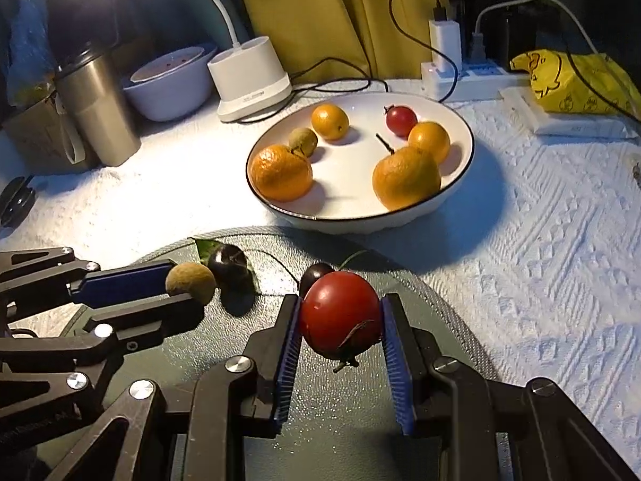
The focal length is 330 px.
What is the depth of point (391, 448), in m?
0.113
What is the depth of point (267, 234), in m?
0.220
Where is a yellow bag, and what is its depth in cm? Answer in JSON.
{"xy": [574, 79], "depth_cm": 20.9}
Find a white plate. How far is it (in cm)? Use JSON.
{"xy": [360, 222], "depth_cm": 17.8}
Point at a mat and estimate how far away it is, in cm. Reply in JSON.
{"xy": [345, 454], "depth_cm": 11.4}
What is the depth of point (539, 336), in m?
0.135
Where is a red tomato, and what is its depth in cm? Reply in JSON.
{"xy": [340, 314], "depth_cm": 10.3}
